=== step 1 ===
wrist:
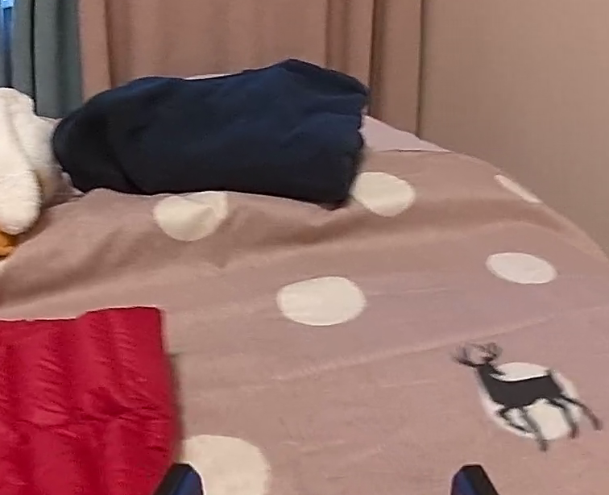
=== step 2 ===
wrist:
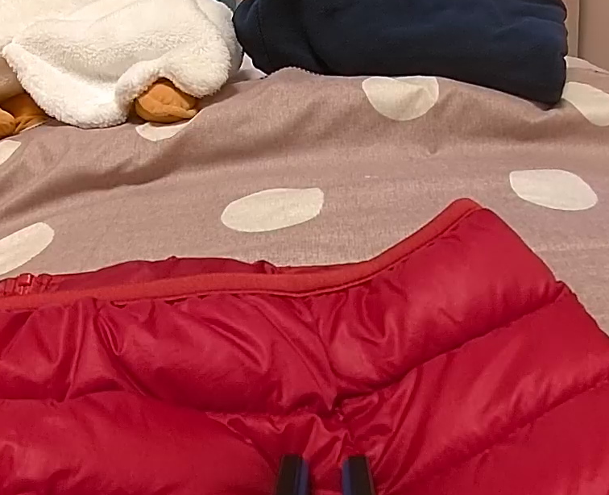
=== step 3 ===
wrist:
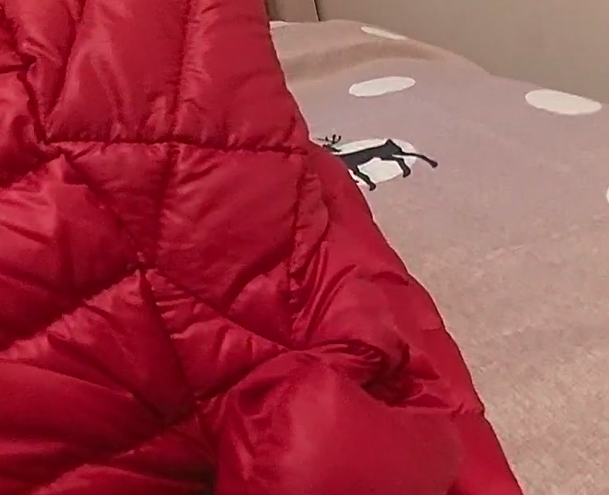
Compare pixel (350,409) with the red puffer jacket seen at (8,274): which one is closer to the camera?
That would be pixel (350,409).
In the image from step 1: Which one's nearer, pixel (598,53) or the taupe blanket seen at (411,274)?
The closer one is the taupe blanket seen at (411,274).
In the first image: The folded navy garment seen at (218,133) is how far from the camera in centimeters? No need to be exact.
Somewhere near 49 cm.
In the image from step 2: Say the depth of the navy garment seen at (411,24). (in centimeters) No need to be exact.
It's 43 cm away.
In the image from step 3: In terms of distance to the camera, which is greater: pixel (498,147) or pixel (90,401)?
Pixel (498,147).
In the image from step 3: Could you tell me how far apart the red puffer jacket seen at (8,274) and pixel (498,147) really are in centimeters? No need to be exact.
My estimate is 31 cm.
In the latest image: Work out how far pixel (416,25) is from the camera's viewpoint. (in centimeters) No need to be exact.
Roughly 110 cm.
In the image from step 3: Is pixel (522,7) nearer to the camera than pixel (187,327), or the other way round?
Pixel (187,327) is closer to the camera.
